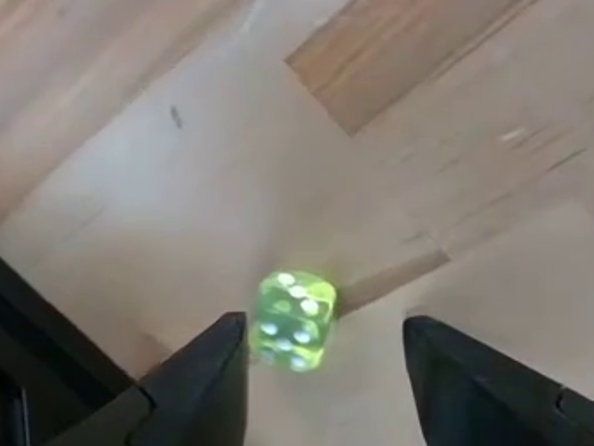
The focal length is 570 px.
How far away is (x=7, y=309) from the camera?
125 millimetres

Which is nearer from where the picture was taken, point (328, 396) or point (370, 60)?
point (370, 60)

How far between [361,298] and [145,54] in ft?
0.19

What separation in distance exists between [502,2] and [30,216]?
3.87 inches

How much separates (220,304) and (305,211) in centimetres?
3.1

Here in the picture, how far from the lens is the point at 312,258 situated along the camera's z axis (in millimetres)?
106

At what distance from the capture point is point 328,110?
9.1 cm

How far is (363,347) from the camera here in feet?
0.38

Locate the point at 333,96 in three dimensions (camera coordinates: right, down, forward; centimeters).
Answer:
(0.6, -2.0, 8.9)

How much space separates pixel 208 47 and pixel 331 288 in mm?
48

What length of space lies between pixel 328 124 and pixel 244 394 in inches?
1.88

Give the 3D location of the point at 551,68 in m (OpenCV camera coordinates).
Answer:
(0.035, -0.021, 0.080)

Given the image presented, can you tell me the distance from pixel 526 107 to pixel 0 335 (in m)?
0.11

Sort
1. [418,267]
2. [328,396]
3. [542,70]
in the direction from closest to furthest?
[542,70] < [418,267] < [328,396]

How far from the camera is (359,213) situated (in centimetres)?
9.9

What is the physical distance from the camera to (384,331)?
0.11 meters

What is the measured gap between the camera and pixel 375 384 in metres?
0.12

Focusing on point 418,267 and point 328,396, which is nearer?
point 418,267

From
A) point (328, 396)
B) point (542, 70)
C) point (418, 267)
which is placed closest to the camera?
point (542, 70)

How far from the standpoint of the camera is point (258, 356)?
0.391 ft

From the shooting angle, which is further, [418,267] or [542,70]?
[418,267]

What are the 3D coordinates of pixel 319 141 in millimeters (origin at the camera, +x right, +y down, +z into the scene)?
(4, -13, 94)

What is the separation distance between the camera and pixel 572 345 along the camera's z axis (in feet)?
0.34
